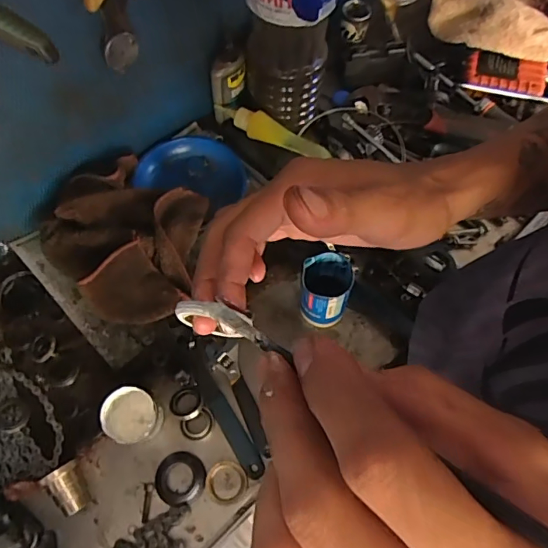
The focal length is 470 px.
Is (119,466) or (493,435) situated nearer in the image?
(493,435)

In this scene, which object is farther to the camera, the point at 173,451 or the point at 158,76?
the point at 158,76

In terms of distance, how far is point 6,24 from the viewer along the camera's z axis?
31.1 centimetres

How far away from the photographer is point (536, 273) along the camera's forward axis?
29.7cm

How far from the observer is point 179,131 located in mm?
657

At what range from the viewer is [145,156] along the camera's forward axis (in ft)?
2.007

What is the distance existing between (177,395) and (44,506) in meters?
0.165

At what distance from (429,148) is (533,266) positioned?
14.97 inches

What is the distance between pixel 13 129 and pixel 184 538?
447mm

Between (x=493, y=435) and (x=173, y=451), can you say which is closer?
(x=493, y=435)

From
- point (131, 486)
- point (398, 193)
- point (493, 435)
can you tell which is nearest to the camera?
point (493, 435)

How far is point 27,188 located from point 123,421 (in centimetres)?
29.4

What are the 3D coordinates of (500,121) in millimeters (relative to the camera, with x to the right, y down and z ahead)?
(310, -208, 640)

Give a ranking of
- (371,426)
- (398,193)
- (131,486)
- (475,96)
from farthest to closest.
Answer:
(475,96) > (131,486) > (398,193) > (371,426)

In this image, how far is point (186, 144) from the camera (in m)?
0.635

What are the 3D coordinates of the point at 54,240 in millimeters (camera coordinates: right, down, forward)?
(-246, -37, 523)

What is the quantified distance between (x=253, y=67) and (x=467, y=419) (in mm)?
552

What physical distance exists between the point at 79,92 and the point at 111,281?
8.10 inches

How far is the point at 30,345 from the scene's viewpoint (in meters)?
0.526

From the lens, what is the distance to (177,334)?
1.728 feet

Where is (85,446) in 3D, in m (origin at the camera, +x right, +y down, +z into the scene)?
(-0.198, 0.180, 0.487)

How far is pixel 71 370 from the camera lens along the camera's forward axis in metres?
0.516

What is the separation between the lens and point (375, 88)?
0.668 metres
